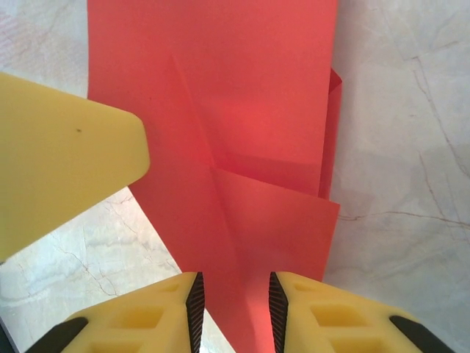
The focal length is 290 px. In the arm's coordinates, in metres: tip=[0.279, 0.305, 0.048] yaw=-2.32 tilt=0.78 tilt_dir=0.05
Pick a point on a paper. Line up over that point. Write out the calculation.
Paper: at (224, 81)
Going straight down, the gripper lands at: (269, 270)
Error right in the picture ≈ -0.018 m
Error up in the picture ≈ 0.078 m
Picture right, in the arm's axes = (cos(yaw), sin(yaw)) = (cos(-2.32), sin(-2.32)) = (-0.681, -0.732)
Picture up, in the arm's axes = (-sin(yaw), cos(yaw)) = (0.732, -0.681)
Move = error right × picture right + error up × picture up = -0.018 × (-0.681, -0.732) + 0.078 × (0.732, -0.681) = (0.069, -0.040) m
Target = tip + move = (0.279, 0.305) + (0.069, -0.040) = (0.348, 0.265) m
Length of the move = √(0.069² + (-0.040)²) = 0.080 m
Lined up before the move (within 0.02 m)? 0.080 ≥ 0.02, so no
